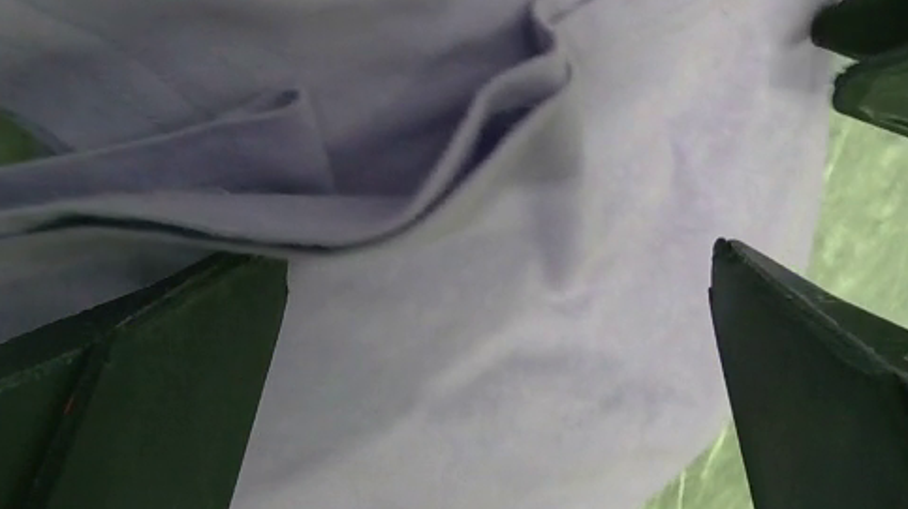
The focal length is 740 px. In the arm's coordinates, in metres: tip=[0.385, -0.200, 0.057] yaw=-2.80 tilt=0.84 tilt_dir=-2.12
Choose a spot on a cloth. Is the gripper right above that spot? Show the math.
Cloth: pixel (418, 4)
Going straight down, the gripper lands at: (439, 216)
Offset right in the picture ~ 0.000 m
Offset up in the picture ~ 0.046 m
Picture right, in the arm's axes = (cos(yaw), sin(yaw)) = (cos(-2.80), sin(-2.80)) = (-0.942, -0.335)
Picture up, in the arm's axes = (-sin(yaw), cos(yaw)) = (0.335, -0.942)
Move = offset right * picture right + offset up * picture up = 0.000 * (-0.942, -0.335) + 0.046 * (0.335, -0.942) = (0.015, -0.043) m
Target = tip + move = (0.385, -0.200) + (0.015, -0.043) = (0.400, -0.243) m
Length of the move = sqrt(0.015**2 + (-0.043)**2) = 0.046 m
Lined up (within 0.02 m)? 0.046 >= 0.02, so no
